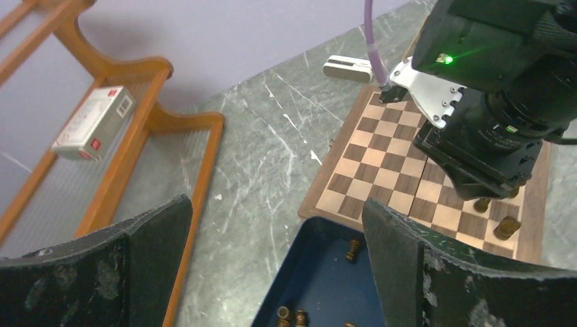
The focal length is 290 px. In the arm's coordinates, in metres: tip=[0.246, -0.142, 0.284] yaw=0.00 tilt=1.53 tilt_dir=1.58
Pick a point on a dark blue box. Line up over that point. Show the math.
Dark blue box: pixel (323, 285)
Spot straight below the gripper: (327, 310)
Gap right in the picture: about -0.003 m
Gap up in the picture: about 0.030 m
Picture right, in the arm's axes = (cos(yaw), sin(yaw)) = (cos(0.00), sin(0.00)) = (1.000, 0.000)
Picture up, in the arm's axes = (-sin(yaw), cos(yaw)) = (0.000, 1.000)
Move = gap right * picture right + gap up * picture up = -0.003 * (1.000, 0.000) + 0.030 * (0.000, 1.000) = (-0.003, 0.030) m
New position = tip + move = (0.246, -0.142) + (-0.003, 0.030) = (0.243, -0.112) m
Length of the move = sqrt((-0.003)^2 + 0.030^2) = 0.030 m
Lined up before moving (within 0.02 m)? 0.030 >= 0.02, so no
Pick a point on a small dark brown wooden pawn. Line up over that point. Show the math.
Small dark brown wooden pawn: pixel (355, 244)
Spot straight below the gripper: (327, 310)
Gap right in the picture: about 0.044 m
Gap up in the picture: about 0.076 m
Picture right, in the arm's axes = (cos(yaw), sin(yaw)) = (cos(0.00), sin(0.00)) = (1.000, 0.000)
Picture up, in the arm's axes = (-sin(yaw), cos(yaw)) = (0.000, 1.000)
Move = gap right * picture right + gap up * picture up = 0.044 * (1.000, 0.000) + 0.076 * (0.000, 1.000) = (0.044, 0.076) m
New position = tip + move = (0.246, -0.142) + (0.044, 0.076) = (0.290, -0.066) m
Length of the move = sqrt(0.044^2 + 0.076^2) = 0.088 m
Lined up before moving (within 0.02 m)? 0.088 >= 0.02, so no
